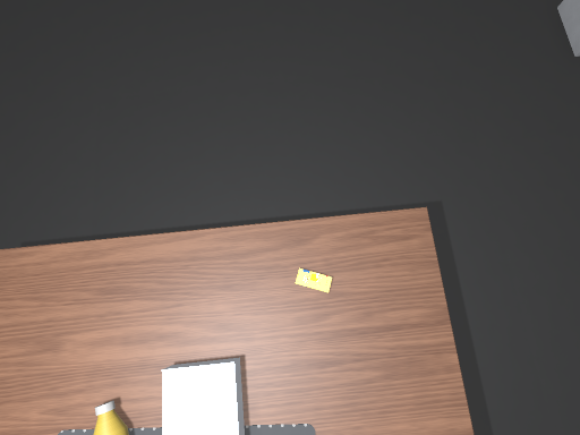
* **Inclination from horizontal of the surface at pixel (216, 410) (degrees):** 0
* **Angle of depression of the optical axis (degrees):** 75
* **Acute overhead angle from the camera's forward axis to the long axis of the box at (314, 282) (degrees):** 70
